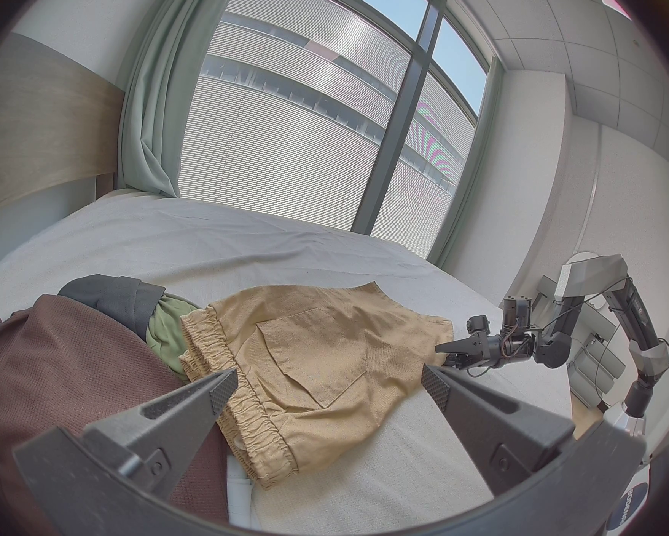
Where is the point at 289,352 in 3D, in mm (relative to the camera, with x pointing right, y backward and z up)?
(-53, -218, -100)

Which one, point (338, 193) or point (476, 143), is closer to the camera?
point (338, 193)

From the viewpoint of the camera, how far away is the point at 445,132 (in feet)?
4.761

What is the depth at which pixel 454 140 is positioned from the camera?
152.9 cm

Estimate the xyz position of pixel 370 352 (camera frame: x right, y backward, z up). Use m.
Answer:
(0.059, -0.297, -0.134)

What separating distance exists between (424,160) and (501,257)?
1.158 meters

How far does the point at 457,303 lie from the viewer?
2.340 feet

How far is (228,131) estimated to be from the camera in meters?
0.825

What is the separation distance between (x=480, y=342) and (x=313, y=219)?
4.069ft

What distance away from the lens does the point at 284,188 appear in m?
1.148

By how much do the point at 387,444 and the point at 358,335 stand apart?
0.175 meters

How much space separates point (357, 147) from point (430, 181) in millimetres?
809

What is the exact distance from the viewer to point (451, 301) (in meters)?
0.705

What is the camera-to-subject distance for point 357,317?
346 mm

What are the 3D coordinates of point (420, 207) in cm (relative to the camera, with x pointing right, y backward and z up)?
(78.7, -169.1, 55.1)

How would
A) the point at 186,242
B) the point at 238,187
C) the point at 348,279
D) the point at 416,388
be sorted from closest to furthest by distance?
the point at 416,388, the point at 186,242, the point at 348,279, the point at 238,187

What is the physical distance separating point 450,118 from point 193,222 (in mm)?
2156

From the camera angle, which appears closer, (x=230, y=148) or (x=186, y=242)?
(x=186, y=242)

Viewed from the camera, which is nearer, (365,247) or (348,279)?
(348,279)

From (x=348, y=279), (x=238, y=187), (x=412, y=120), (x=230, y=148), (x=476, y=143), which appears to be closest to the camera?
(x=348, y=279)

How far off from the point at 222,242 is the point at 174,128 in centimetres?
70.9

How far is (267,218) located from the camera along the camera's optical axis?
36.79 inches

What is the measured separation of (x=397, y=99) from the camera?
118.4cm
